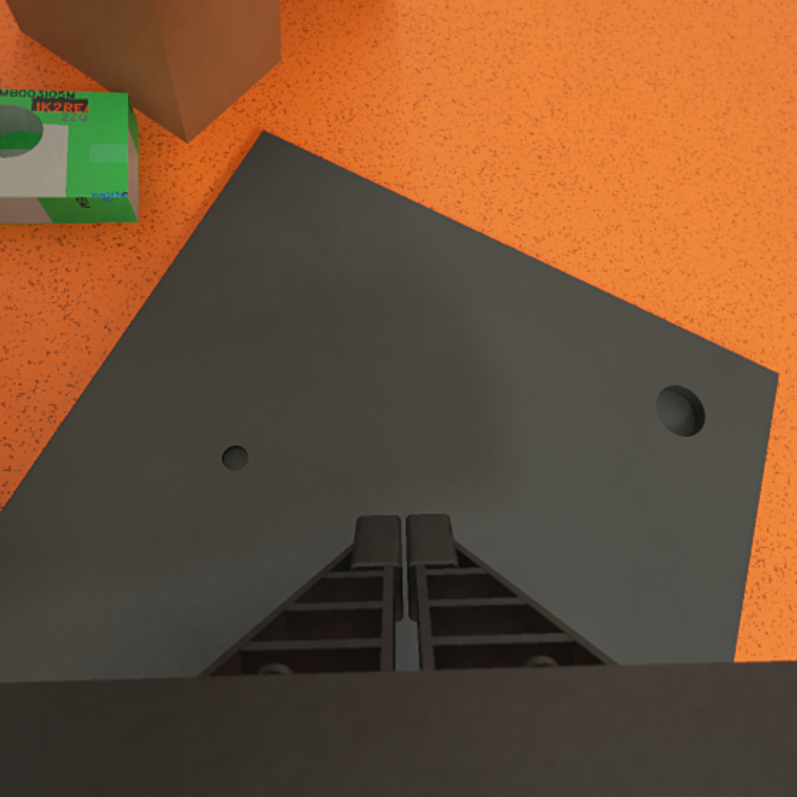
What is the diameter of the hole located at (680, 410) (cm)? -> roughly 1.8cm
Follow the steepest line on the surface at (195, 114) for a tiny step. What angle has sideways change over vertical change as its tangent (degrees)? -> roughly 0°
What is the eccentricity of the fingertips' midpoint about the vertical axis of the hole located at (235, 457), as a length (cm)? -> roughly 4.9cm
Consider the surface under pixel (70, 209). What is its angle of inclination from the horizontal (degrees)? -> roughly 90°
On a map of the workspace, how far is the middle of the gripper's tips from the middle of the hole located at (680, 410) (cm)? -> roughly 10.9cm
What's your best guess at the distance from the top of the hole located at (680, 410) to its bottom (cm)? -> roughly 0.5cm
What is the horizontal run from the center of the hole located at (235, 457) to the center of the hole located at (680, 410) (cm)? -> roughly 14.4cm
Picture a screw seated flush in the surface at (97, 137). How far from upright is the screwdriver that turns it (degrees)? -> roughly 0°
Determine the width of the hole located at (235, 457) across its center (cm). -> roughly 0.7cm
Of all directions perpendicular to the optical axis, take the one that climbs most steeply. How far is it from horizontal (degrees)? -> roughly 21°
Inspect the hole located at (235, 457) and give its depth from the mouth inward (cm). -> roughly 0.4cm
